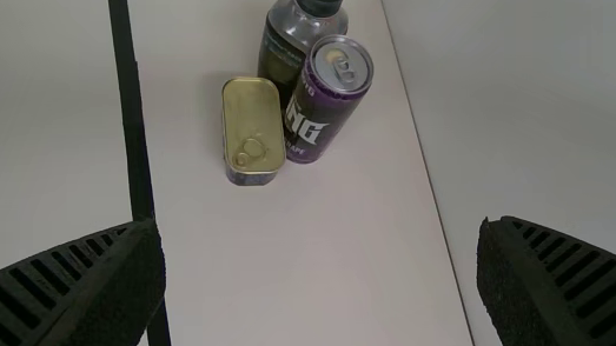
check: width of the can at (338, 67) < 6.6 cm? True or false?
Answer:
true
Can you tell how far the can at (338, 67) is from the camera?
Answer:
~37 cm
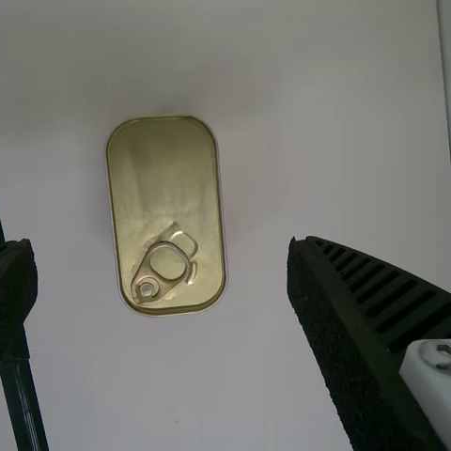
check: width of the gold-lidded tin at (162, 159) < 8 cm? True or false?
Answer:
true
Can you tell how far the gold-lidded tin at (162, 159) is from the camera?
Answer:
~18 cm
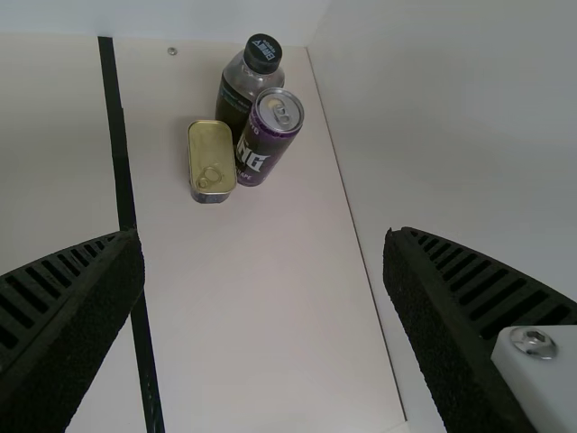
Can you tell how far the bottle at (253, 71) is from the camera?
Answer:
~38 cm
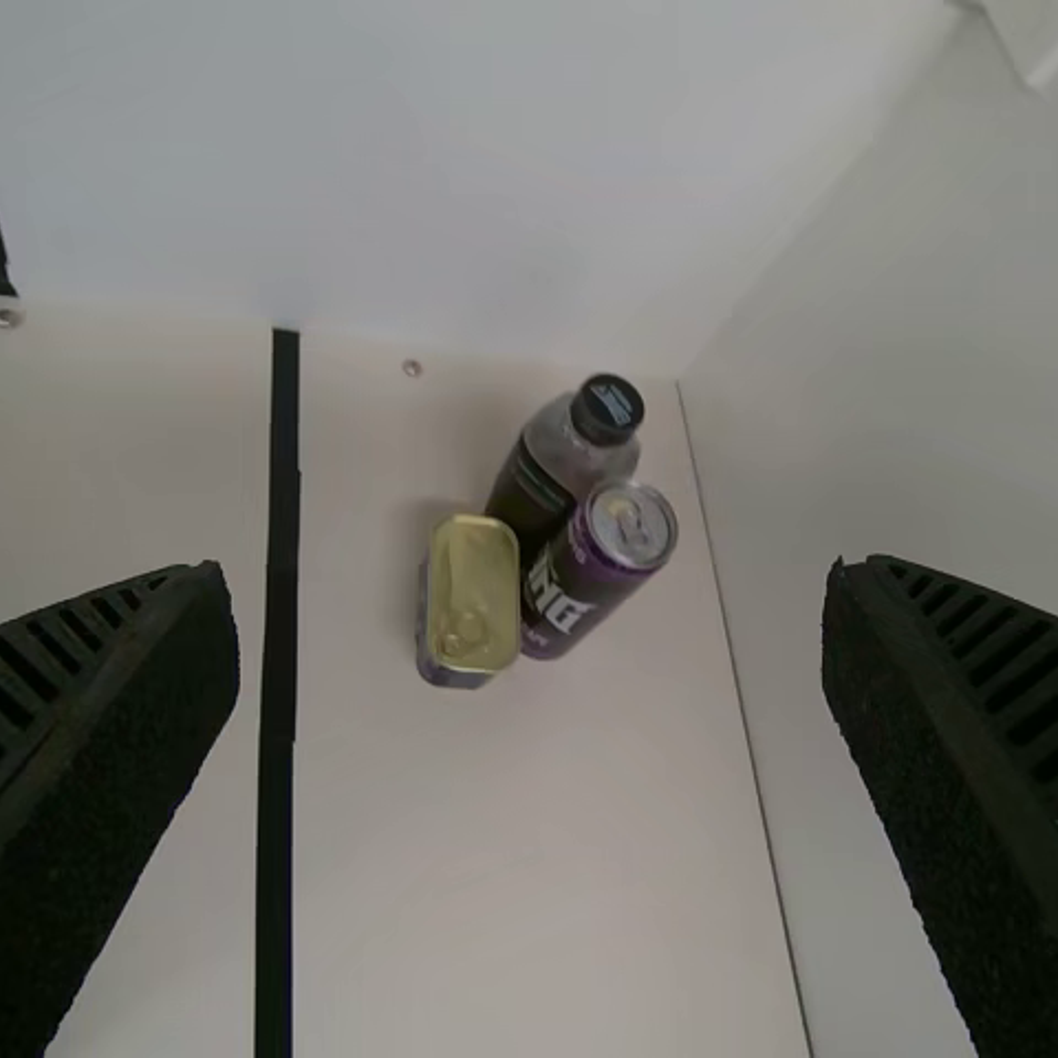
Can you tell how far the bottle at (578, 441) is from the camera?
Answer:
~49 cm
